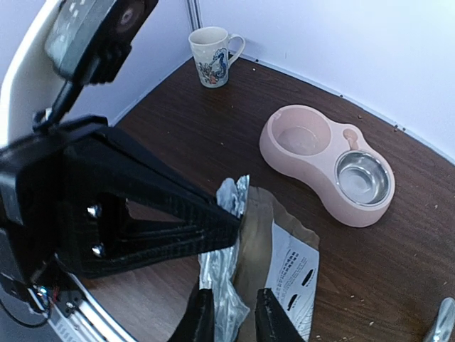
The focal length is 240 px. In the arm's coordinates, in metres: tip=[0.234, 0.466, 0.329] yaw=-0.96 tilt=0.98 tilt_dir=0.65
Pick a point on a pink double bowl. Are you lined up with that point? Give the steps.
Pink double bowl: pixel (327, 164)
Going straight down, the gripper lands at: (236, 299)
Offset right in the image ≈ 0.157 m
Offset up in the image ≈ 0.227 m
Image right, in the arm's axes = (cos(yaw), sin(yaw)) = (cos(-0.96), sin(-0.96)) = (0.574, -0.819)
Image up, in the arm's axes = (-sin(yaw), cos(yaw)) = (0.819, 0.574)
Move = offset right × image right + offset up × image up = 0.157 × (0.574, -0.819) + 0.227 × (0.819, 0.574) = (0.276, 0.002) m
Goal = tip + move = (0.234, 0.466) + (0.276, 0.002) = (0.510, 0.468) m
Length of the move = √(0.276² + 0.002²) = 0.276 m
Lined up (within 0.02 m)? 0.276 ≥ 0.02, so no
